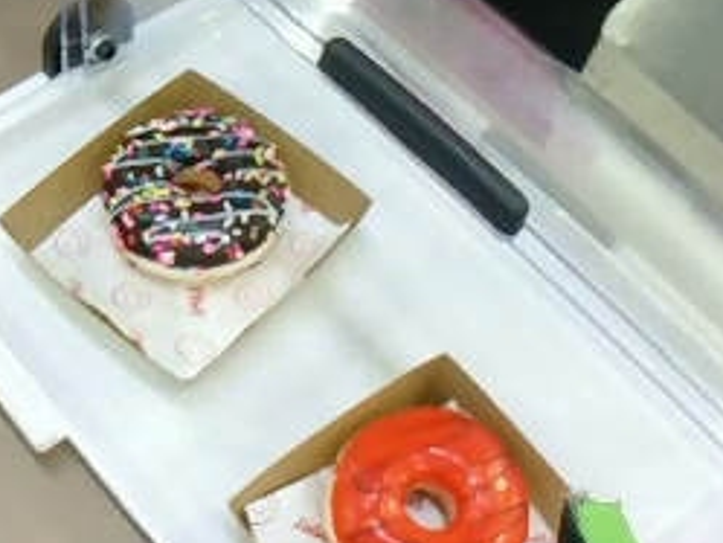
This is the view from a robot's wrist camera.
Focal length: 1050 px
Q: Which side of the photo is the dark sprinkled donut at (195, 184) on, left or right?
A: Left.
Q: If this photo were mirrored horizontally, which would appear on the left, the dark sprinkled donut at (195, 184) or the red donut at (428, 457)?
A: The red donut.
